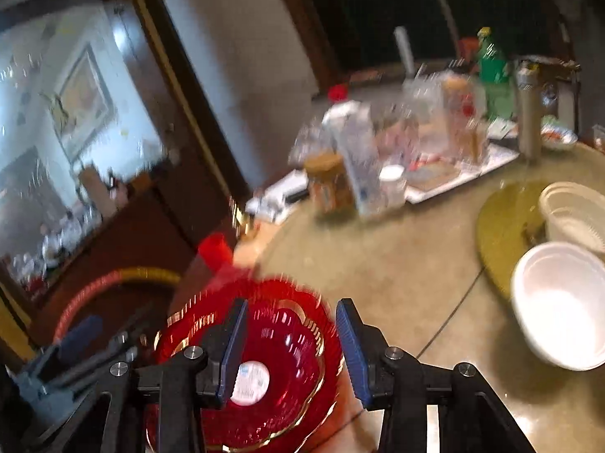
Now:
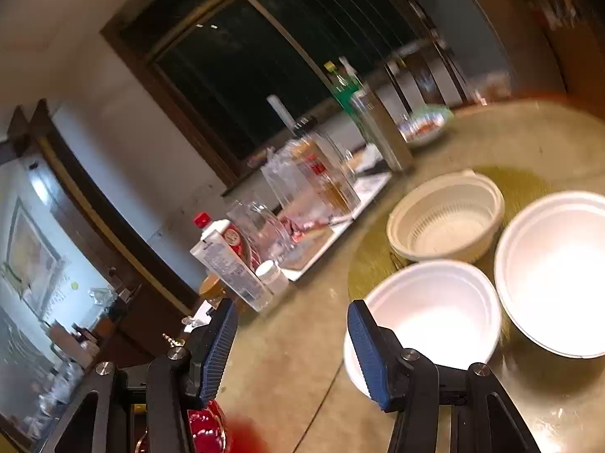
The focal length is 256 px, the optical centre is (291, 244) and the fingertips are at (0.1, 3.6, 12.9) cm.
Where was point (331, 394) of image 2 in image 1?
[441, 336]
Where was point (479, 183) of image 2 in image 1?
out of view
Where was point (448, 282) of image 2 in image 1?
[589, 275]
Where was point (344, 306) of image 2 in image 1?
[464, 252]
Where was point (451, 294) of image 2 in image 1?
[586, 287]
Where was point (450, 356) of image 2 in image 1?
[560, 346]
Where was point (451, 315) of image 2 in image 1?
[578, 306]
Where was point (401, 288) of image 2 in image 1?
[554, 258]
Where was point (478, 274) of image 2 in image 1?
out of view
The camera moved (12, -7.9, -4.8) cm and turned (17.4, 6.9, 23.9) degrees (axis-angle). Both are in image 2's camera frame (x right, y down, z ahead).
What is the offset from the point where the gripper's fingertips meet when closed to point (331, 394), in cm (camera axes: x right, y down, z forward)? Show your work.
Match in image 1: (441, 336)
Lens distortion: too large to triangulate
Estimated depth ~ 25.3 cm
Right of the camera ~ 4.5 cm
Down from the camera ~ 17.1 cm
From the fingertips = (right, down, depth) - fingertips = (4.5, 17.1, 25.3) - (0.1, 3.6, 12.9) = (4.4, 13.5, 12.4) cm
Between the fingers? no
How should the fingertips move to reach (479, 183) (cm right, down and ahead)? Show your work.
Match in image 1: out of view, so can't triangulate
Estimated depth ~ 23.8 cm
Right of the camera ~ 22.2 cm
Down from the camera ~ -7.3 cm
From the fingertips = (right, down, depth) - fingertips = (22.2, -7.3, 23.8) - (0.1, 3.6, 12.9) = (22.1, -10.9, 10.9) cm
Between the fingers? no
